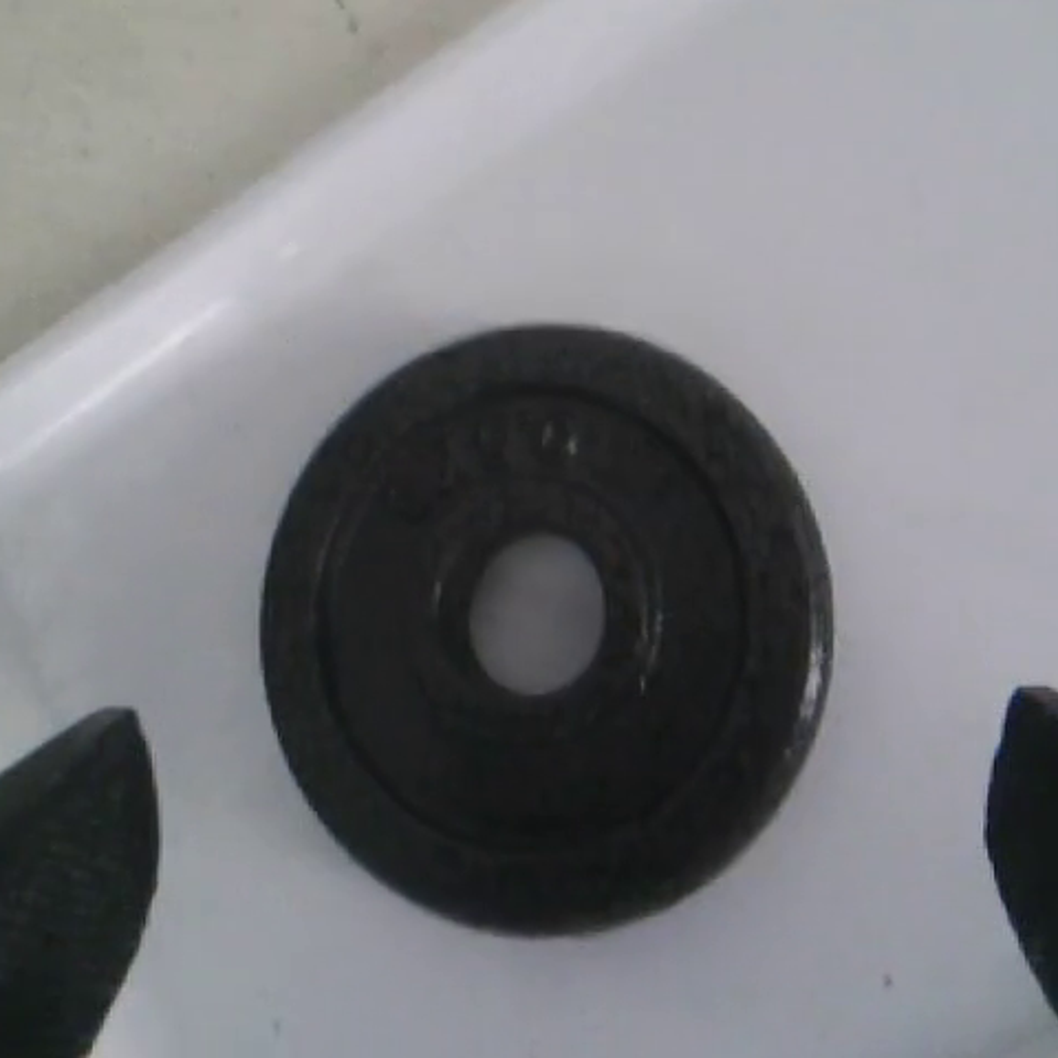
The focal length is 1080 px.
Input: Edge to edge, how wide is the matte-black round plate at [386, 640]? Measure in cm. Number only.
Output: 9.0
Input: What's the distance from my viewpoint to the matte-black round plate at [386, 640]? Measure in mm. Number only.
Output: 172
